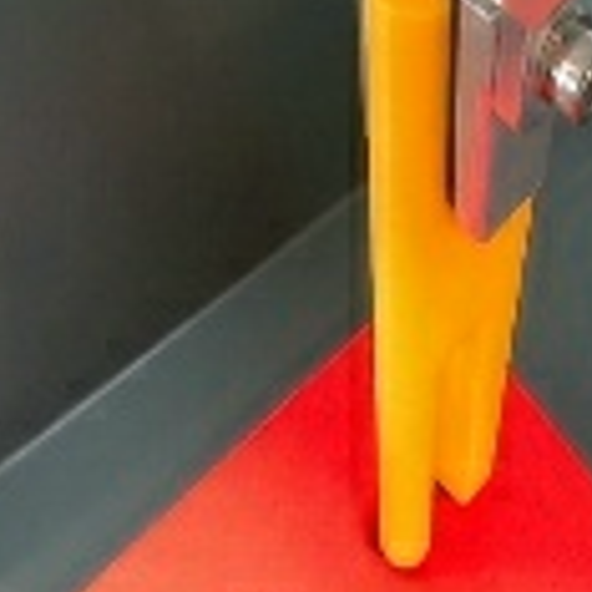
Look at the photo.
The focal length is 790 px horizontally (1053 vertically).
distance from camera to point (412, 387): 17 centimeters
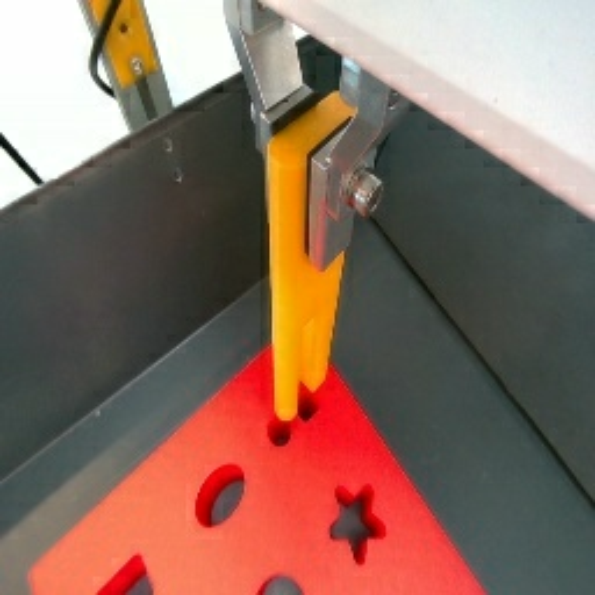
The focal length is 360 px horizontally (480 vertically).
distance from camera to point (547, 440): 30 centimeters
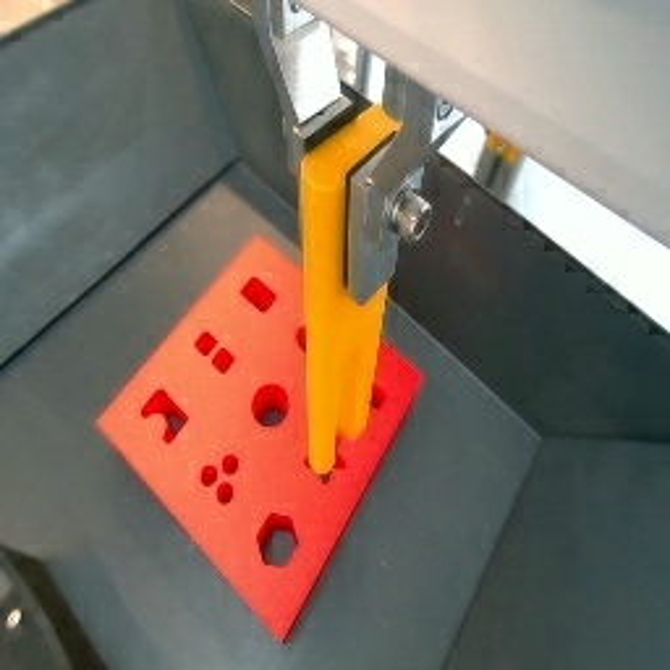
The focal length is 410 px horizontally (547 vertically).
distance from camera to point (105, 192): 50 centimeters
